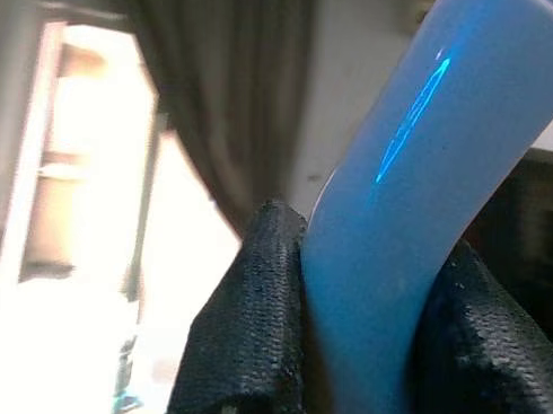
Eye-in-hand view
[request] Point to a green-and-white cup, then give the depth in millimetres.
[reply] no green-and-white cup in this image
[request] Depth estimate for the surface at (415, 274), please. Report lengths in millimetres.
[reply] roughly 68 millimetres
[request] Estimate how far the surface at (291, 269) lies from the surface at (308, 327) in the physical scene. Report lengths in millimetres.
[reply] roughly 10 millimetres
